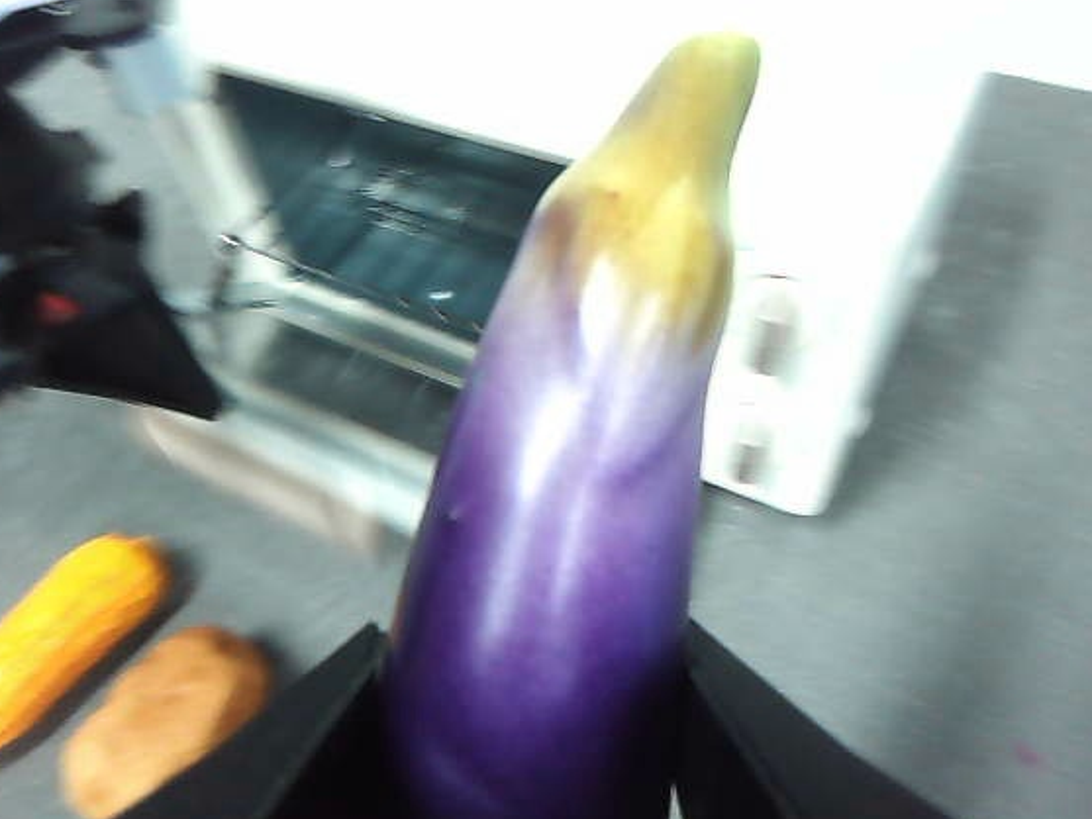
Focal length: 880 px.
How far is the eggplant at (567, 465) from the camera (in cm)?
9.6
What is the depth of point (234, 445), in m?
0.506
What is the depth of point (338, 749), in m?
0.092
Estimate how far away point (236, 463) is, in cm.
50.1
